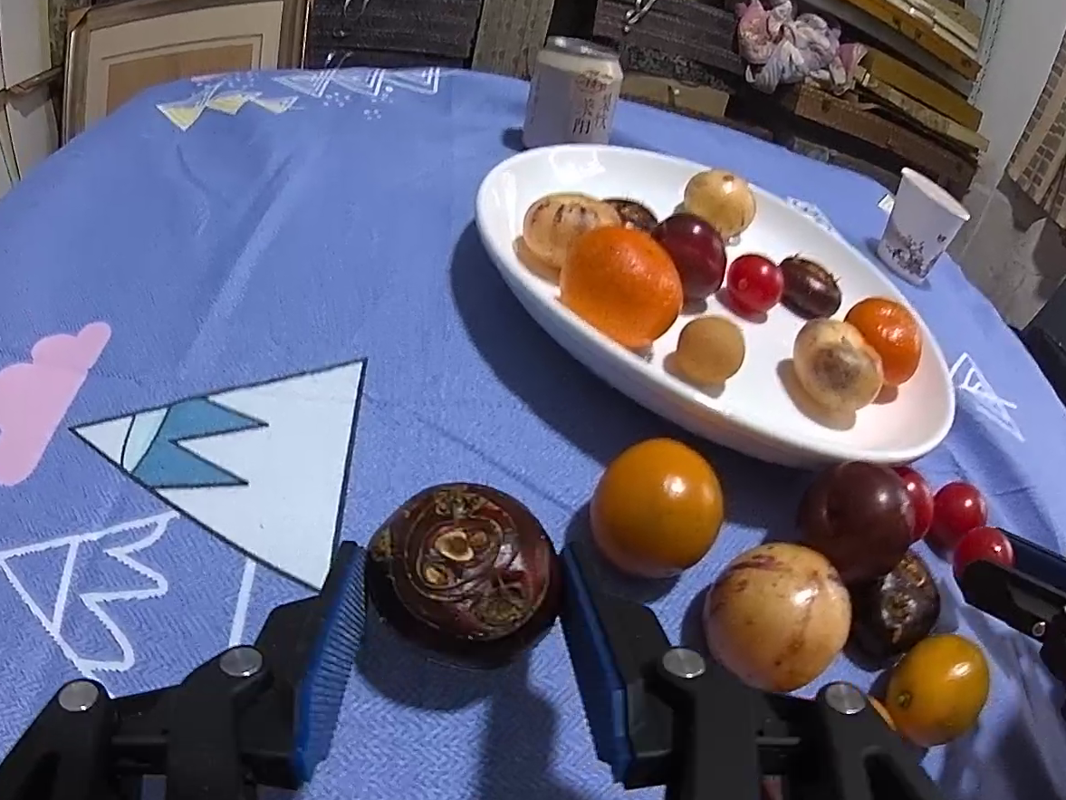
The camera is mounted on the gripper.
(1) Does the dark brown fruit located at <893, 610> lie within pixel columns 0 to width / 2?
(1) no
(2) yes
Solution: (1) no
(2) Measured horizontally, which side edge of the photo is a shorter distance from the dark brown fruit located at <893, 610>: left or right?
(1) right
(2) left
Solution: (1) right
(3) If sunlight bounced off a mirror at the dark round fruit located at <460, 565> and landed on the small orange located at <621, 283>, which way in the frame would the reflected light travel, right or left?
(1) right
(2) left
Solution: (1) right
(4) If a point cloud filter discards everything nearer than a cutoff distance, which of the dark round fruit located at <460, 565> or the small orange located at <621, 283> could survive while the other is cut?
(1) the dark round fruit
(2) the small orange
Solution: (2) the small orange
